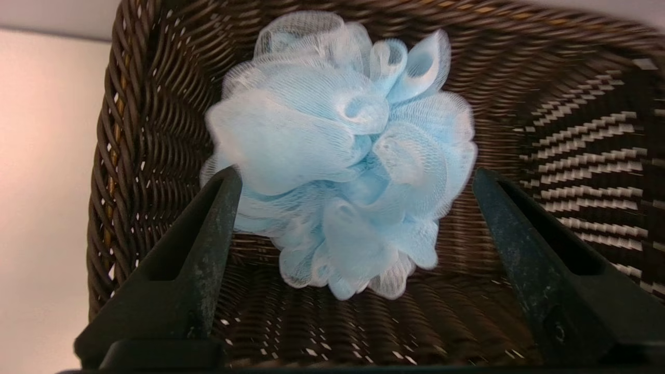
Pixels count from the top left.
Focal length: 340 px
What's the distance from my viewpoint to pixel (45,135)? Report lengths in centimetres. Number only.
24.7
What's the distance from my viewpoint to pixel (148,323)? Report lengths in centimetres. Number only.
6.5
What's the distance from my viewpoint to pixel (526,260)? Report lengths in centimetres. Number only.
9.2
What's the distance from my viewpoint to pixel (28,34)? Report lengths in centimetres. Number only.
25.5
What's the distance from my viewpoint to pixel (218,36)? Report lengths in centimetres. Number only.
19.3
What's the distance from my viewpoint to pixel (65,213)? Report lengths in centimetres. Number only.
24.2
